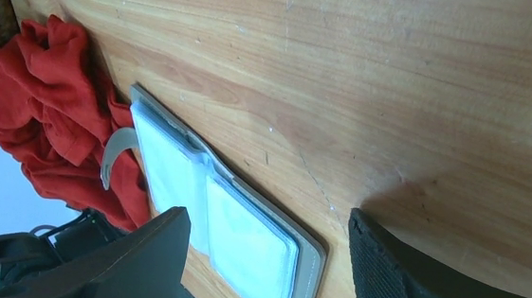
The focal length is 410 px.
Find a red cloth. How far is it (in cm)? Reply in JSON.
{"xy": [62, 89], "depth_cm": 28.5}
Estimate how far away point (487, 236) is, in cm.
11.2
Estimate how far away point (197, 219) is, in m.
0.25
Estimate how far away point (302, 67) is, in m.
0.13
